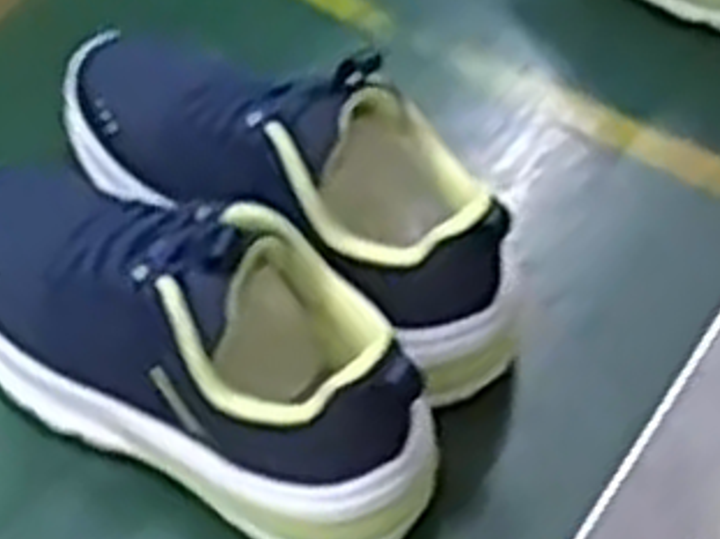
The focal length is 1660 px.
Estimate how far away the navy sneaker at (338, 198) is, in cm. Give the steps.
Opposite edges: (68, 61), (516, 353)
Physical size across the line of sight ~ 21.4 cm
Apparent size = sqrt((516 - 68)**2 + (353 - 61)**2) = 535 px
Distance from the camera = focal length * physical size / apparent size = 1660 * 21.4 / 535 = 66.4 cm
